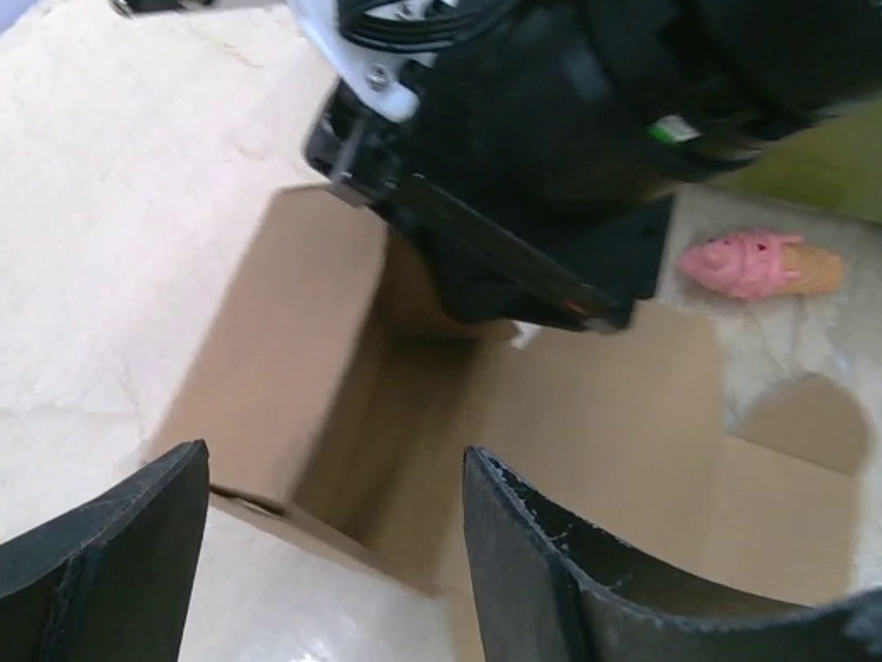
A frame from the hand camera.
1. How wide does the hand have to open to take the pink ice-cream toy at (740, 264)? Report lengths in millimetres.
about 33 millimetres
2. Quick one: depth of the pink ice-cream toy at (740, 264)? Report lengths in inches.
about 12.8 inches
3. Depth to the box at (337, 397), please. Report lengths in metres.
about 0.183 metres
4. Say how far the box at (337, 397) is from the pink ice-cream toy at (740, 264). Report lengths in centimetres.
about 24.6 centimetres
